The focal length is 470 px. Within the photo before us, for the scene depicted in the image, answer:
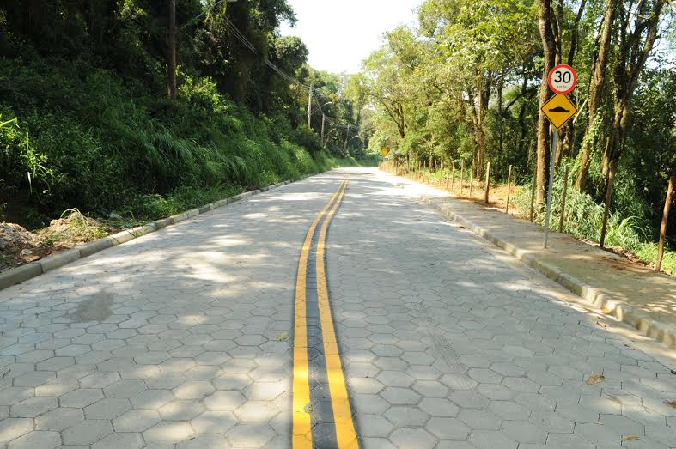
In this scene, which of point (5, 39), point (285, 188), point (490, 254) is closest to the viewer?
point (490, 254)

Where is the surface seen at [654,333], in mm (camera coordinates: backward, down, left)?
(-4875, 1139, -3300)

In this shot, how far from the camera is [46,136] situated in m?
9.58

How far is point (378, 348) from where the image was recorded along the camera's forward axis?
4184mm

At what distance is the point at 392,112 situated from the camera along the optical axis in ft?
162

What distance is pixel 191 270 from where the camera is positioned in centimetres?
675

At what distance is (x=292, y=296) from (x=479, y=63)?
52.4 feet

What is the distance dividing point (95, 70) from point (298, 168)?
69.8ft

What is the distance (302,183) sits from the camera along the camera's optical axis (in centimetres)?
2891

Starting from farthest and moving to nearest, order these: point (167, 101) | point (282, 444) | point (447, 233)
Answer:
point (167, 101) > point (447, 233) > point (282, 444)

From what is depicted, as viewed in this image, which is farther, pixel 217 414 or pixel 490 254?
pixel 490 254

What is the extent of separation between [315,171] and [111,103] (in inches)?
1235

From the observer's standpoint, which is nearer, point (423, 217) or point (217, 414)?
point (217, 414)

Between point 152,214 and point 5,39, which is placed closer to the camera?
point 152,214

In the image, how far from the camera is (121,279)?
627cm

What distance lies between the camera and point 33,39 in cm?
1462

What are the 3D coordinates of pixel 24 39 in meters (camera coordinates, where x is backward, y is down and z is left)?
(-14.34, -5.70, 9.63)

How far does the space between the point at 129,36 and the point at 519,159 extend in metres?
21.9

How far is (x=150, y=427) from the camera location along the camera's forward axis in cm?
294

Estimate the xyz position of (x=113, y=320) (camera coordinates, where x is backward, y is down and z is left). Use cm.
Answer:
(-474, 98, 227)

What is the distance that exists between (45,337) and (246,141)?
21675 millimetres

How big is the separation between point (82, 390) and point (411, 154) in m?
44.3

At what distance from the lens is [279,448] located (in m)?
2.75
